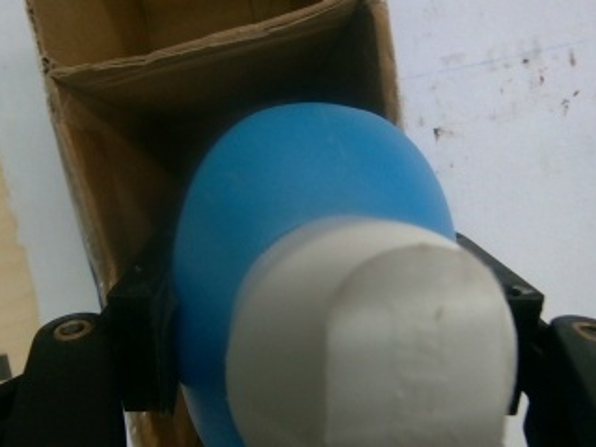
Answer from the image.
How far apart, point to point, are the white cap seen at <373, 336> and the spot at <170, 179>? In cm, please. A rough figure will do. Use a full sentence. The direct distance between the white cap seen at <373, 336> and the spot at <170, 179> works out to 19 cm.
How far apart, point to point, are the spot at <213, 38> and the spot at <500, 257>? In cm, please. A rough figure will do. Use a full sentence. The direct distance between the spot at <213, 38> and the spot at <500, 257> works out to 26 cm.
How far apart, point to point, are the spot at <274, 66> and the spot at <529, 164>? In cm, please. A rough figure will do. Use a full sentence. The direct distance between the spot at <274, 66> and the spot at <529, 164> works out to 22 cm.
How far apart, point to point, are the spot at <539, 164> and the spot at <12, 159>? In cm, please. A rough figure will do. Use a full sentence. The direct distance between the spot at <539, 164> and the spot at <12, 159> works out to 37 cm.
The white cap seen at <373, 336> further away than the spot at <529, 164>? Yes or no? No
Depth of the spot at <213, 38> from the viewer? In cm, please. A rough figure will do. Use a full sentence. The spot at <213, 38> is at a depth of 11 cm.
